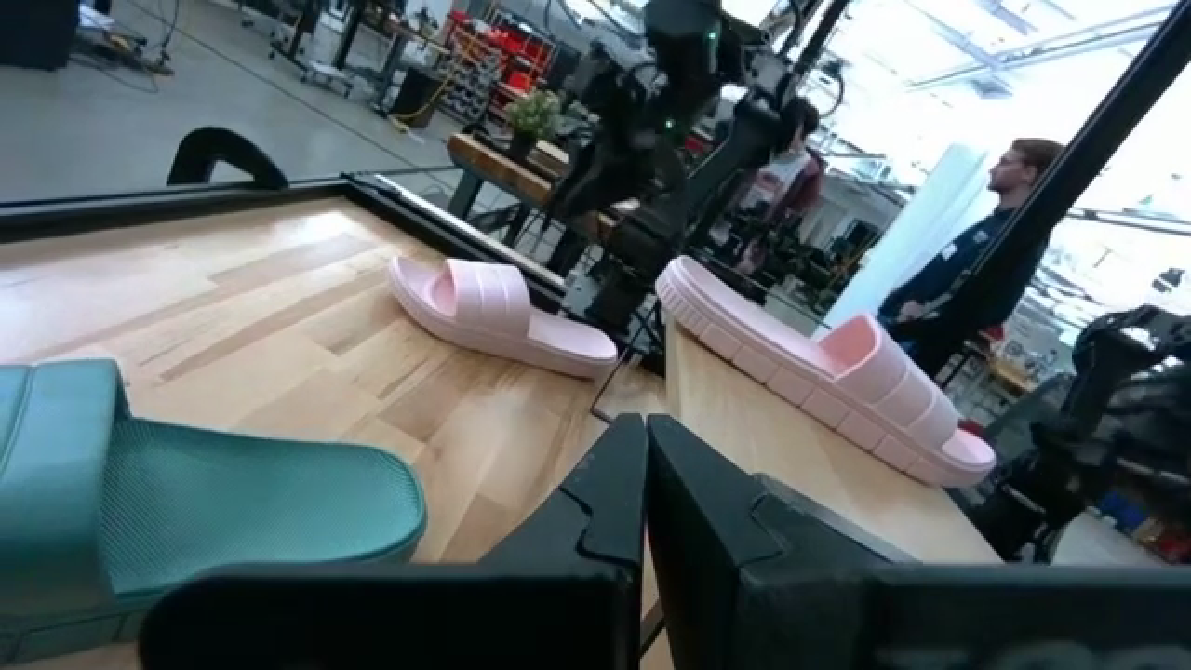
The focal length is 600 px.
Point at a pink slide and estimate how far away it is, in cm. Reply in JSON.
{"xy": [466, 298], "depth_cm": 53.7}
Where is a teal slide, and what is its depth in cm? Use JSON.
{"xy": [146, 501], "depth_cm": 23.7}
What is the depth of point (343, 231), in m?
0.64
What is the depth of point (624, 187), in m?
0.58
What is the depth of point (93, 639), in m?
0.20
